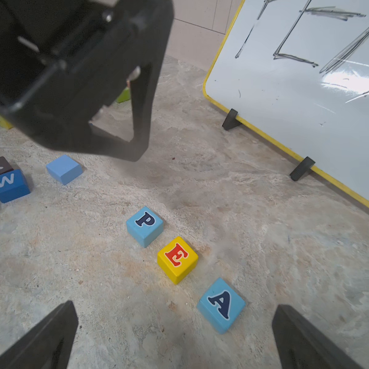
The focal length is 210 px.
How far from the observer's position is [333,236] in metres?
0.252

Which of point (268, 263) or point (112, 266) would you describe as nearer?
point (112, 266)

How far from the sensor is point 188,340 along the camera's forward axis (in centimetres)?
16.7

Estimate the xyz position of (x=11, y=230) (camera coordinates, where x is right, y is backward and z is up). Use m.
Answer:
(-0.190, -0.214, -0.047)

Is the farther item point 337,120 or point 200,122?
point 200,122

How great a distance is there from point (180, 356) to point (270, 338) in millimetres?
79

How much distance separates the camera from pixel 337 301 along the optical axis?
0.203 metres

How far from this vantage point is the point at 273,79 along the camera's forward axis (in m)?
0.330

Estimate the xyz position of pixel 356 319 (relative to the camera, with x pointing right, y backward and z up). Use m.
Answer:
(0.158, -0.194, -0.116)

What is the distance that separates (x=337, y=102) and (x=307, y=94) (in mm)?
36

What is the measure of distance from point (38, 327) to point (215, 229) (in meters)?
0.193

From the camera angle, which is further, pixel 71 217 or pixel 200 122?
pixel 200 122

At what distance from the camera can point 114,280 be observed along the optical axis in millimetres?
191

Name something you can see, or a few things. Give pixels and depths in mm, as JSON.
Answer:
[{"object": "block", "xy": [221, 303], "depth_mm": 172}]

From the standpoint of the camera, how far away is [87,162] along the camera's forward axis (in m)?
0.294

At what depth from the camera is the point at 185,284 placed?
0.649 ft

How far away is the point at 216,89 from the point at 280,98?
0.116 metres

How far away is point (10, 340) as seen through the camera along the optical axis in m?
0.152
